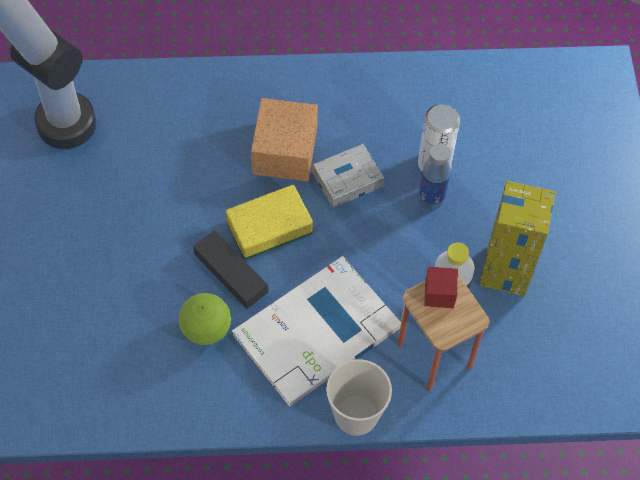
Input: From where this photo was taken, how far away is the cup seen at column 358, row 395 (m)?
Output: 1.77
Input: Camera distance of the bottle seen at column 435, row 177 (m)?
Output: 1.84
Input: How far into the scene is pixel column 366, row 341, counting from the camera (m)?
Output: 1.80
Input: Nearer to camera: the box seen at column 348, row 175, or pixel column 118, row 57?
Output: box seen at column 348, row 175
Input: What is the distance between the camera and pixel column 218, row 66 (m)?
Output: 2.05
Input: Pixel column 314, row 289: less than 3 metres from camera?
Output: Yep.
Input: does pixel column 554, row 243 exceed 0.93 metres in distance from the camera
Output: Yep.
